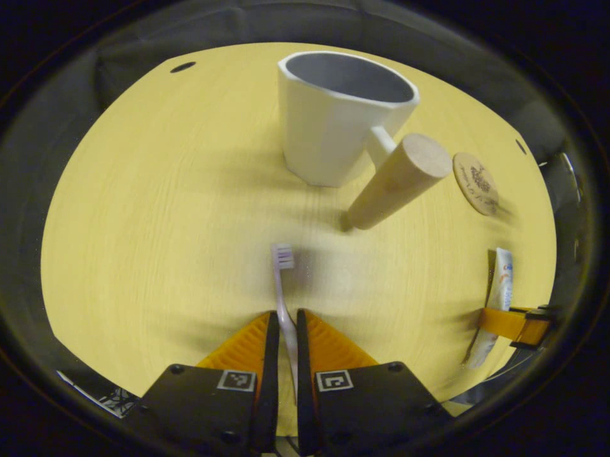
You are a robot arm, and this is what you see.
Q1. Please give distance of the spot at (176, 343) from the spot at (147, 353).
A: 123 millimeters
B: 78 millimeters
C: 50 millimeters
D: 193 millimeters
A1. C

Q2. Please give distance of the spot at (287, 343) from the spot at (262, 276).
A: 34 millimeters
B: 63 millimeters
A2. B

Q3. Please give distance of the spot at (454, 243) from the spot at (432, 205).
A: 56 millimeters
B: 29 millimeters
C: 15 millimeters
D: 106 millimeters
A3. A

